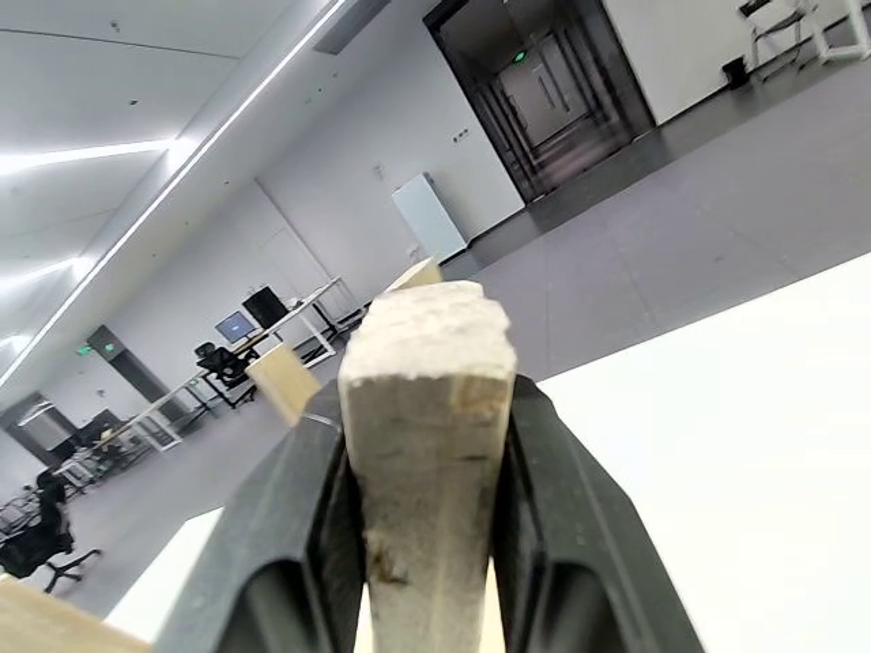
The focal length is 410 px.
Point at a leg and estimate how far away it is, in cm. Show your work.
Location: (429, 410)
Edges: (350, 466), (500, 466)
Size in pixels = 500 - 350 = 150 px
Physical size ≈ 2.4 cm
Depth = focal length × physical size / size in pixels = 410 × 2.4 / 150 = 6.6 cm
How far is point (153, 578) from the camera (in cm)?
72.6
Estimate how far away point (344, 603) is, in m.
0.066
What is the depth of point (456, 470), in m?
0.065
